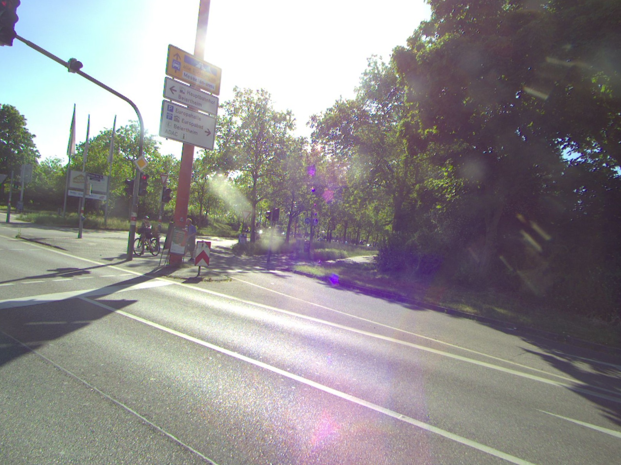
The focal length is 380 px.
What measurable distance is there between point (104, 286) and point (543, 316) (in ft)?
38.1

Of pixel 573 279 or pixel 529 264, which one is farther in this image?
pixel 529 264

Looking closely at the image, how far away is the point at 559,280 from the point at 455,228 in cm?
683

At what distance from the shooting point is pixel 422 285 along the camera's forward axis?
14772mm

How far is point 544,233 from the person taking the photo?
1554cm

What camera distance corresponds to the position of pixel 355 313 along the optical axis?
9.13m

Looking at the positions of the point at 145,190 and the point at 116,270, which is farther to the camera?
the point at 145,190

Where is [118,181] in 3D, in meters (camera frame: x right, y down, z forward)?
(-19.88, -5.05, 40.06)

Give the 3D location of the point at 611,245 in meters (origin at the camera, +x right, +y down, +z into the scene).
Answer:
(10.04, 0.41, 12.62)

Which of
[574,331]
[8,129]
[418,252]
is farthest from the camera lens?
[8,129]

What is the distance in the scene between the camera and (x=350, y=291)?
531 inches

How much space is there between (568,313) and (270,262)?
1500 centimetres

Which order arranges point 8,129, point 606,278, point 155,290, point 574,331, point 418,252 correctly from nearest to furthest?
point 155,290 < point 574,331 < point 606,278 < point 418,252 < point 8,129

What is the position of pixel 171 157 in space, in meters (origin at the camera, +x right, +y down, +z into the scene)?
(-27.56, -14.40, 76.99)

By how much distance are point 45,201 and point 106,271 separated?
6200cm

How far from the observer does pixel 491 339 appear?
26.5ft

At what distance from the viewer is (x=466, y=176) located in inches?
486

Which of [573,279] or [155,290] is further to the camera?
[573,279]

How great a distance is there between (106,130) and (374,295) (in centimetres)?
3734

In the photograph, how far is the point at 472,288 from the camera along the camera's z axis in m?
13.7

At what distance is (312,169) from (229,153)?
726cm

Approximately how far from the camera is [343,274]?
58.2 ft

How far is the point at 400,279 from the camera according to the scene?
51.3 feet
